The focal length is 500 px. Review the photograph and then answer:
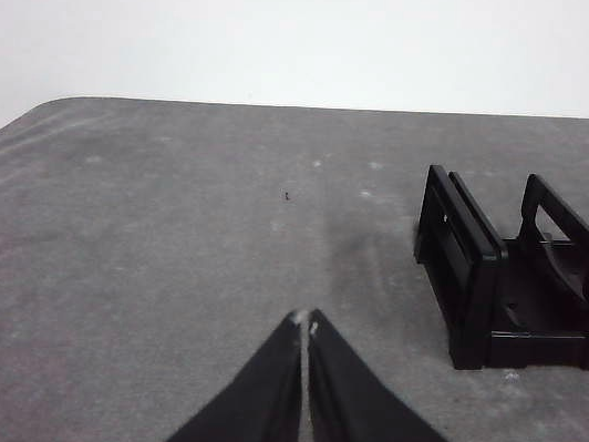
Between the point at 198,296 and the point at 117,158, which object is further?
the point at 117,158

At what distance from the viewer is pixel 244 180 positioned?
0.510 metres

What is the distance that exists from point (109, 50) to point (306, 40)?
0.904 feet

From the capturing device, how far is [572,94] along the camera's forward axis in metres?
0.716

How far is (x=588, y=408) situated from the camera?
0.908ft

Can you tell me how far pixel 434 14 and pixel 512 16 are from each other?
0.104 m

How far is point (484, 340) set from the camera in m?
0.293

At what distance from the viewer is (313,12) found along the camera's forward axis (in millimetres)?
671

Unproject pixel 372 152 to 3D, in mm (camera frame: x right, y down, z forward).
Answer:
(92, -81, 587)

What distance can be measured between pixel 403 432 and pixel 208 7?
0.690m

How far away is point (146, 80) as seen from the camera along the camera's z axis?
725 mm

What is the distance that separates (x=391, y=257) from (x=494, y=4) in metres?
0.452

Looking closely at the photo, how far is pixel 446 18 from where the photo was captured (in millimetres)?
669

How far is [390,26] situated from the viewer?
67.6 cm

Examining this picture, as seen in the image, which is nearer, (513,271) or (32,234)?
(513,271)

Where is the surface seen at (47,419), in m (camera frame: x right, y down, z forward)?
(-0.125, 0.100, 0.262)

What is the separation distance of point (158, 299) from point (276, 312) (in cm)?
8.1

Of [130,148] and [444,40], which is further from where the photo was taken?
[444,40]

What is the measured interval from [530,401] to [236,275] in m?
0.205

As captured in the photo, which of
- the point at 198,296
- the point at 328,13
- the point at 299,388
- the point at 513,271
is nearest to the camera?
the point at 299,388

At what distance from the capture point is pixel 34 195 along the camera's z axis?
1.532 feet

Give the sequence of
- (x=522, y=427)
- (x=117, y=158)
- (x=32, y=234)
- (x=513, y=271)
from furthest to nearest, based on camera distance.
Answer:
(x=117, y=158)
(x=32, y=234)
(x=513, y=271)
(x=522, y=427)

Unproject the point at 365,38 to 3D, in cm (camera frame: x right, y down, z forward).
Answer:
(9.8, -25.2, 68.5)
